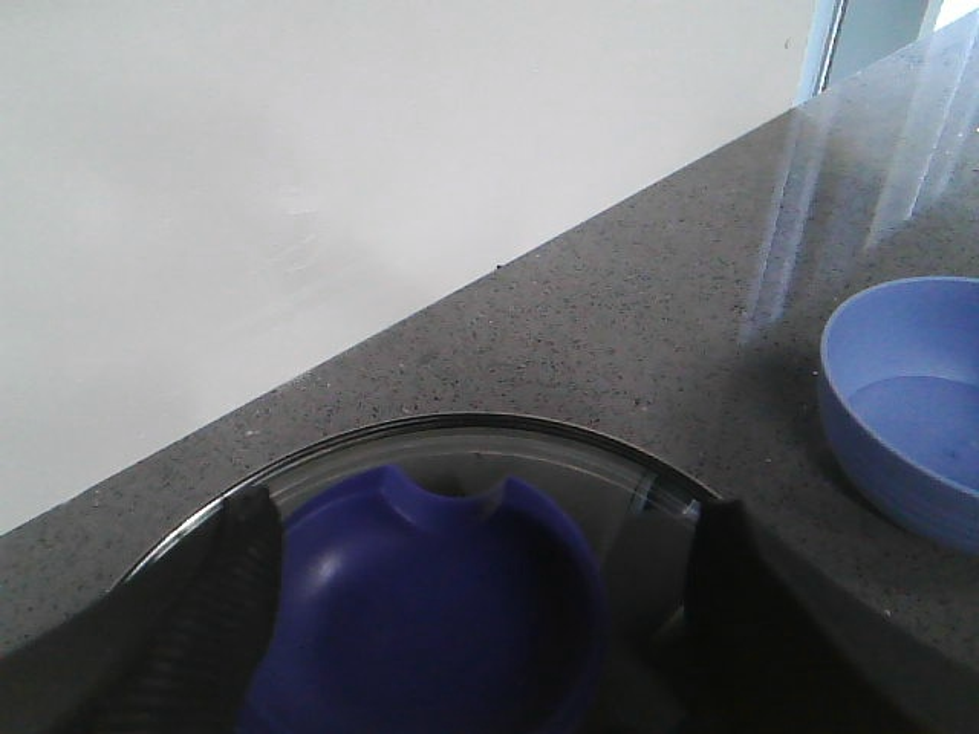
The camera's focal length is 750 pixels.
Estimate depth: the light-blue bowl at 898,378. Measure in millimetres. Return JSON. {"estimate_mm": 406}
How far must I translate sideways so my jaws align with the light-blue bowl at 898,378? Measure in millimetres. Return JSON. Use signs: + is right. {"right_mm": 222}
